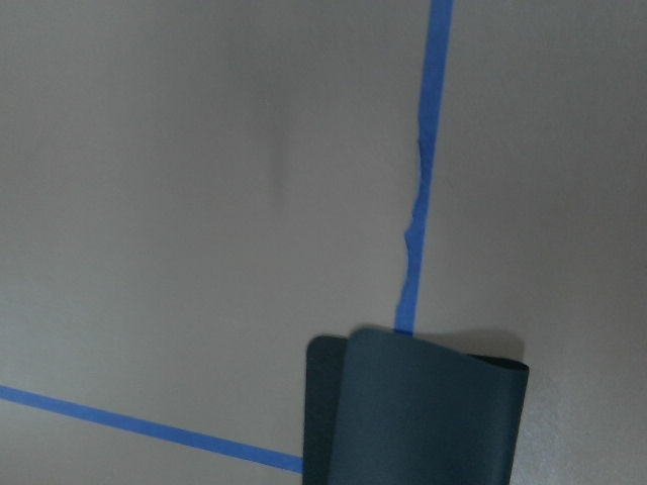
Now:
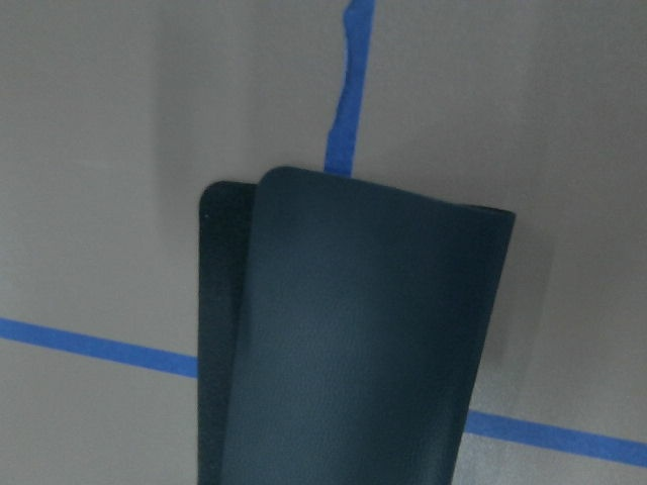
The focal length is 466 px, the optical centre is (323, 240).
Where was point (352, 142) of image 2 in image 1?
[413, 313]
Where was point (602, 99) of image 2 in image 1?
[586, 290]
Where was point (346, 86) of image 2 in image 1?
[407, 277]
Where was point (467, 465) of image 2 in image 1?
out of view
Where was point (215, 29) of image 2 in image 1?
[319, 239]
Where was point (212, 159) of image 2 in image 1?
[316, 320]
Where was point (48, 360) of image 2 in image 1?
[190, 455]
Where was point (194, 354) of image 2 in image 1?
[299, 455]
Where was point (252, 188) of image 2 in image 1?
[344, 341]
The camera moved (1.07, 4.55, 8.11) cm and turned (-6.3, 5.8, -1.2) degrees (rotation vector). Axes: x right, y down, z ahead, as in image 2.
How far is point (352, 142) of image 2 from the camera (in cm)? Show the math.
Same point in image 1: (413, 313)
Lens distortion: small
Without the rotation = (413, 313) rotated by (6.3, -5.8, 1.2) degrees = (363, 262)
Parallax in y = 262 − 142 = 120 px
Pixels from centre = 262 − 240 = 22 px
Depth = (focal length × move down − pixels from centre × move ahead) / parallax = (466 × 4.55 − 22 × 8.11) / 120 = (2120.3 − 178.42) / 120 = 1941.88 / 120 = 16.2 cm
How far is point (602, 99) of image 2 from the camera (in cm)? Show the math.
Same point in image 1: (586, 290)
Lens distortion: small
Without the rotation = (586, 290) rotated by (6.3, -5.8, 1.2) degrees = (525, 242)
Parallax in y = 242 − 99 = 143 px
Pixels from centre = 242 − 240 = 2 px
Depth = (focal length × move down − pixels from centre × move ahead) / parallax = (466 × 4.55 − 2 × 8.11) / 143 = (2120.3 − 16.22) / 143 = 2104.08 / 143 = 14.7 cm
